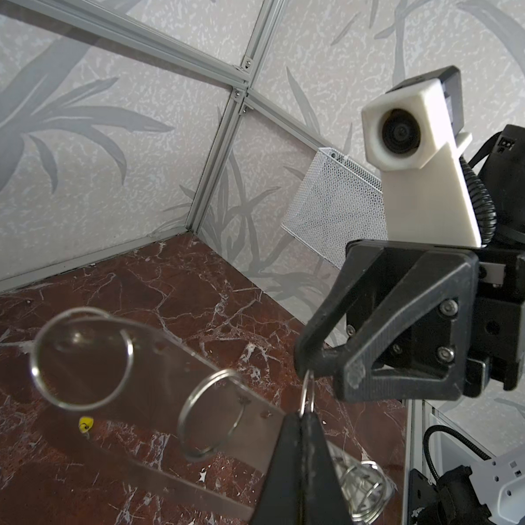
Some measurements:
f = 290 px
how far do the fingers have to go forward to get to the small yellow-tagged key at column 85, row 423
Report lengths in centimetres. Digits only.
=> 19.2
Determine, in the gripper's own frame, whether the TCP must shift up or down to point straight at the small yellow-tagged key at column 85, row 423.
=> down
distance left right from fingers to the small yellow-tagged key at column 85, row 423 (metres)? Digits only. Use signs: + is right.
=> -0.274
